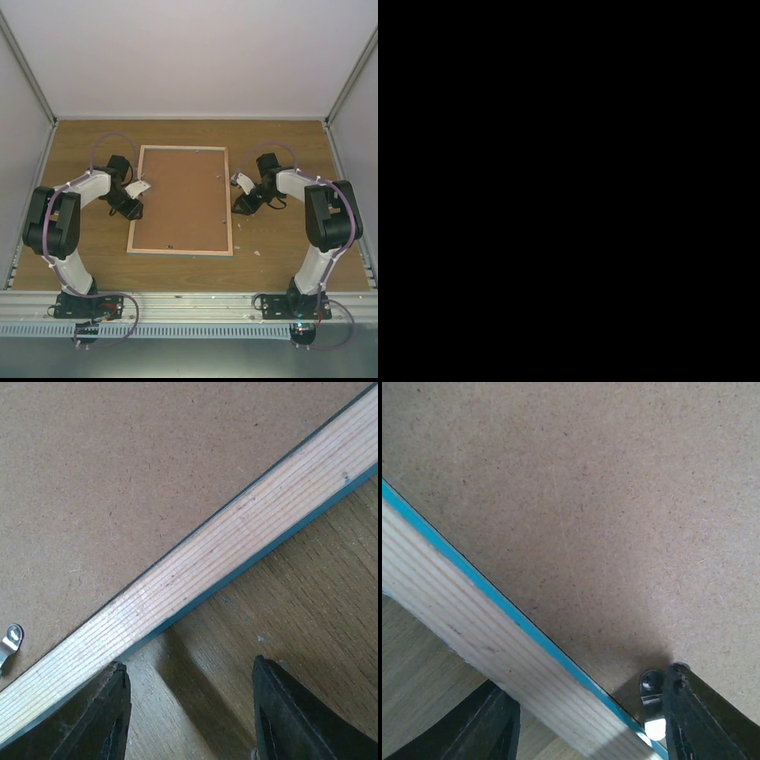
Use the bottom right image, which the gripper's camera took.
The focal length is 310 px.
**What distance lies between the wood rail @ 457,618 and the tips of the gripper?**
4.5 cm

